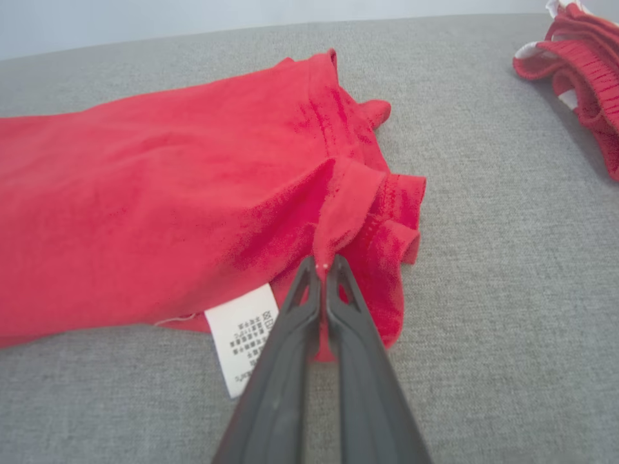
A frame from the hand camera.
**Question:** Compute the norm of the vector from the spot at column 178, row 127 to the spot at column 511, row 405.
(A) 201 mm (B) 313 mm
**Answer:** (A) 201 mm

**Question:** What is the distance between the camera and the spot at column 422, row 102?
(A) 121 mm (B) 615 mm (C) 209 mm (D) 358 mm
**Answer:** (C) 209 mm

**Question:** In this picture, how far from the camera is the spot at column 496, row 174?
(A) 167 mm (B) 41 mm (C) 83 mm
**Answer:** (A) 167 mm

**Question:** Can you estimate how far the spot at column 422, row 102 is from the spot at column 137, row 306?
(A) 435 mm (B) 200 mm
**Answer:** (B) 200 mm

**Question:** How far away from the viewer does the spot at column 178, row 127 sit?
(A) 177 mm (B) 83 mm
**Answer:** (A) 177 mm

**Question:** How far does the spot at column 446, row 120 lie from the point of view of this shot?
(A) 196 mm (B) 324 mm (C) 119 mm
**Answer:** (A) 196 mm

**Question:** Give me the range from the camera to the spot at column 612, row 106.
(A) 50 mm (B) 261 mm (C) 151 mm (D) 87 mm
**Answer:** (C) 151 mm

